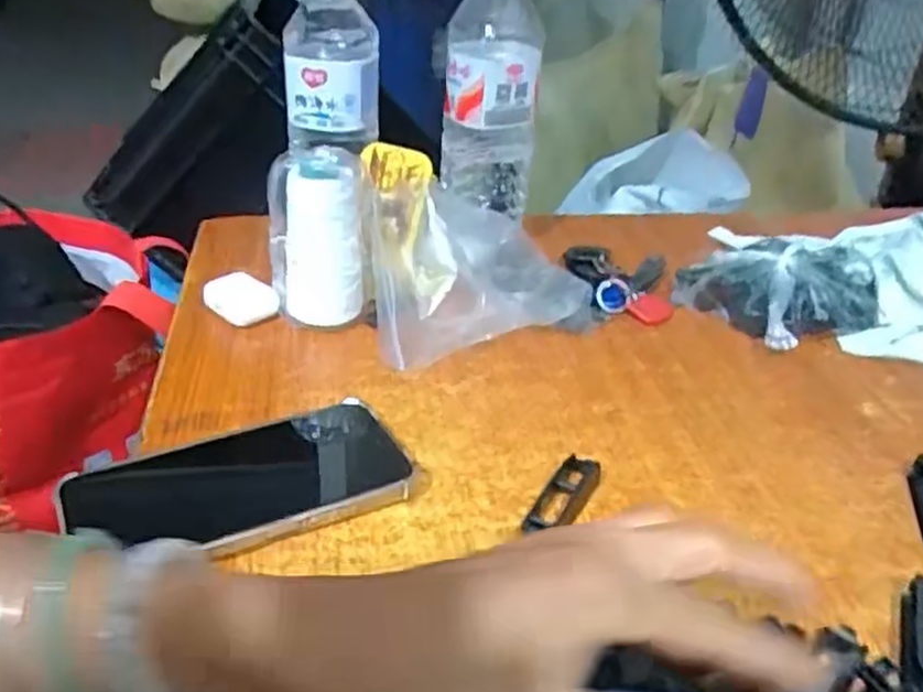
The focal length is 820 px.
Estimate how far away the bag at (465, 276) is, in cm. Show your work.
Edges: (374, 288), (588, 288)
Real span ≈ 14.8 cm
Span in pixels = 588 − 374 = 214 px
Depth = focal length × real span ÷ span in pixels = 820 × 14.8 ÷ 214 = 56.7 cm
